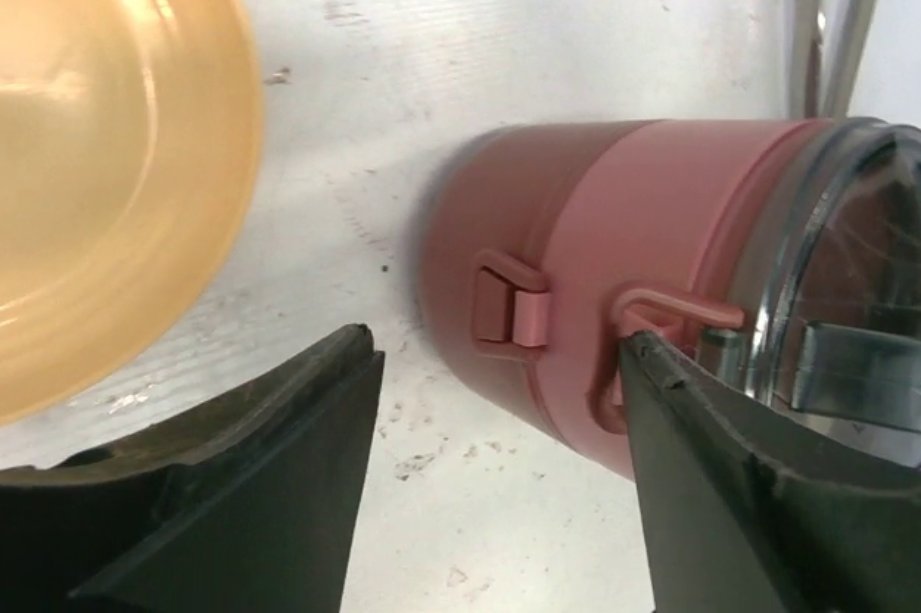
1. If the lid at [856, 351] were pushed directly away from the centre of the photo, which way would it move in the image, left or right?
right
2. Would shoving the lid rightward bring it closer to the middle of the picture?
no
